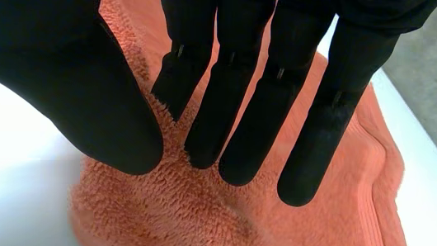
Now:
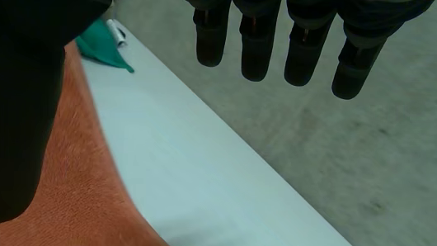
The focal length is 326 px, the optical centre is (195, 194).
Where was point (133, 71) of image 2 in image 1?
out of view
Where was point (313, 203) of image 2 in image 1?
[416, 112]
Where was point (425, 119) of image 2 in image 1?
out of view
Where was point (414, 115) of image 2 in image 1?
out of view
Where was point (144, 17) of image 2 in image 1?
out of view
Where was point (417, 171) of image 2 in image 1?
out of view
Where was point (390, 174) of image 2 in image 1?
out of view
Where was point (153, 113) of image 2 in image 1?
out of view
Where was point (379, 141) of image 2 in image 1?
out of view
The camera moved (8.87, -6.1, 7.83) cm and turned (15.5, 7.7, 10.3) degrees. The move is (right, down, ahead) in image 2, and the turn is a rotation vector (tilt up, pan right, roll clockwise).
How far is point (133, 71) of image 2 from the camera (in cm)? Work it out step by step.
Match in image 1: out of view, so can't triangulate
Estimated depth ≈ 59.5 cm
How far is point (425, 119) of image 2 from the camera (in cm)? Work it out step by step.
Match in image 1: out of view, so can't triangulate
Estimated depth ≈ 47.9 cm
